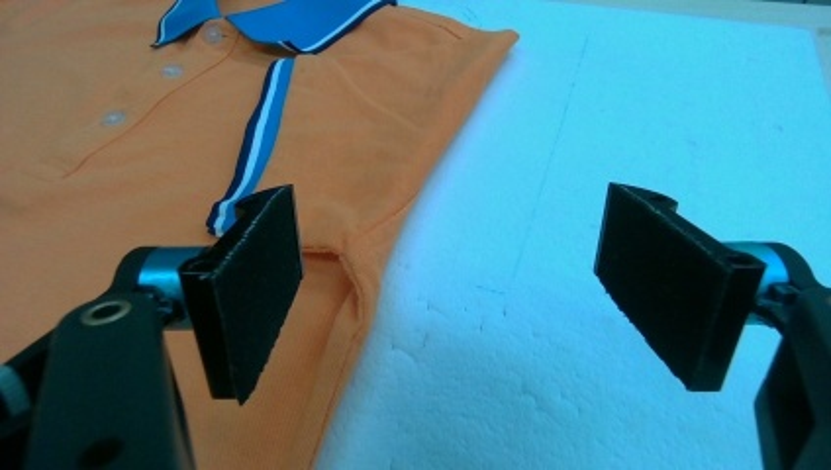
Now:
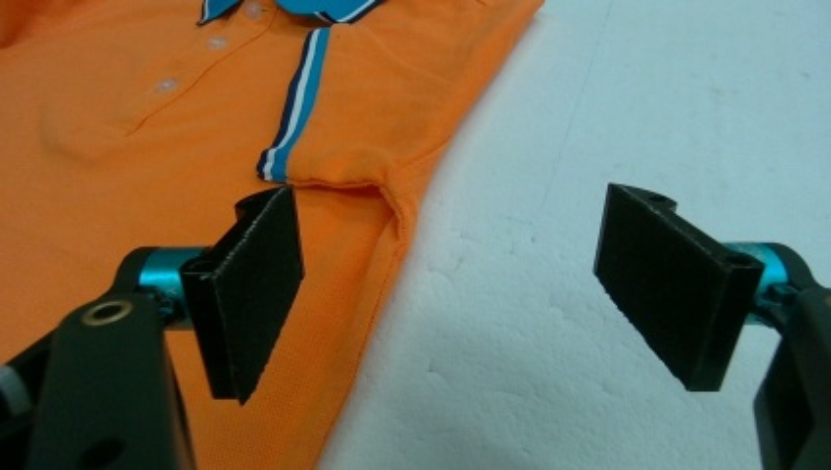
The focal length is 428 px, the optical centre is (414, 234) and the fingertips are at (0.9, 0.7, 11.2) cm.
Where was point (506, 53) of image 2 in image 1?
[478, 96]
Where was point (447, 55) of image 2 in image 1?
[417, 96]
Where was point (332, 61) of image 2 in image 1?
[295, 98]
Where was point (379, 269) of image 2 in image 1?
[335, 358]
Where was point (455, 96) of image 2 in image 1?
[424, 146]
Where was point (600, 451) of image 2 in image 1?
out of view
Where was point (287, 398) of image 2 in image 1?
out of view
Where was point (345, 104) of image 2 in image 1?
[307, 149]
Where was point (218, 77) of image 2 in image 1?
[171, 110]
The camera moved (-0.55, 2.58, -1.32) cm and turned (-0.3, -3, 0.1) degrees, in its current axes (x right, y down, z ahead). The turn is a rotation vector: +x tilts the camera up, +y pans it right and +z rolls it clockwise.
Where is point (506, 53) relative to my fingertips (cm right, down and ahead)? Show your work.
Match in image 1: (478, 96)
Lens distortion: small
With the camera's turn undone = (478, 96) rotated by (0.3, 3, -0.1) degrees = (501, 92)
Disparity in y = 92 - 53 = 39 px
Pixels from centre = 92 - 234 = -142 px
Depth = (focal length * move down - pixels from centre * move ahead) / disparity = (428 * 2.58 - (-142) * (-1.32)) / 39 = (1104.24 - 187.44) / 39 = 916.8 / 39 = 23.5 cm
Right of the camera = (x - centre x) * depth / focal length = (506 - 414) * 23.5 / 428 = 5.1 cm
Down from the camera = (y - centre y) * depth / focal length = (53 - 234) * 23.5 / 428 = -9.9 cm
Offset = (right, down, depth) - fingertips = (5.1, -9.9, 23.5) - (0.9, 0.7, 11.2) = (4.2, -10.6, 12.3) cm
Is that point where the fingertips would close? no
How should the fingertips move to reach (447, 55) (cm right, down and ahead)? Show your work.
Match in image 1: (417, 96)
Lens distortion: small
With the camera's turn undone = (417, 96) rotated by (0.3, 3, -0.1) degrees = (439, 93)
Disparity in y = 93 - 55 = 38 px
Pixels from centre = 93 - 234 = -141 px
Depth = (focal length * move down - pixels from centre * move ahead) / disparity = (428 * 2.58 - (-141) * (-1.32)) / 38 = (1104.24 - 186.12) / 38 = 918.12 / 38 = 24.2 cm
Right of the camera = (x - centre x) * depth / focal length = (447 - 414) * 24.2 / 428 = 1.9 cm
Down from the camera = (y - centre y) * depth / focal length = (55 - 234) * 24.2 / 428 = -10.1 cm
Offset = (right, down, depth) - fingertips = (1.9, -10.1, 24.2) - (0.9, 0.7, 11.2) = (1.0, -10.8, 13.0) cm
Is that point where the fingertips would close? no
